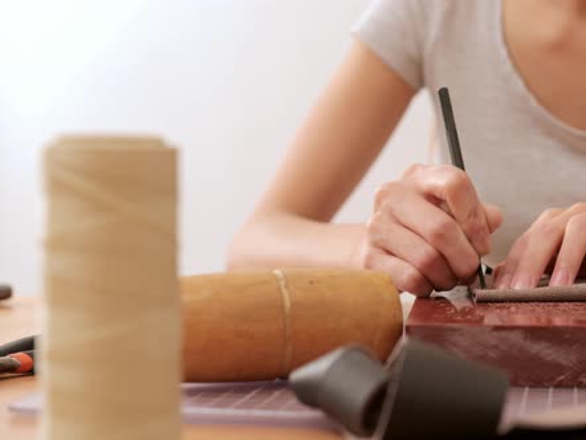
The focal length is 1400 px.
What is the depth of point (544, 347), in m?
0.775
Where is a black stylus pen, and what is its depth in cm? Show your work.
Position in the image: (454, 149)
Endpoints: (443, 88), (485, 286)
Apparent size = √((485 − 443)² + (286 − 88)²) = 202 px
Physical size ≈ 15.4 cm
Depth = focal length × physical size / apparent size = 1400 × 15.4 / 202 = 106.7 cm
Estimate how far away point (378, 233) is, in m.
1.034
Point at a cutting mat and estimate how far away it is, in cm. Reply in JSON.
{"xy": [296, 412], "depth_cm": 72.6}
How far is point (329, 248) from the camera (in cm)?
123.7
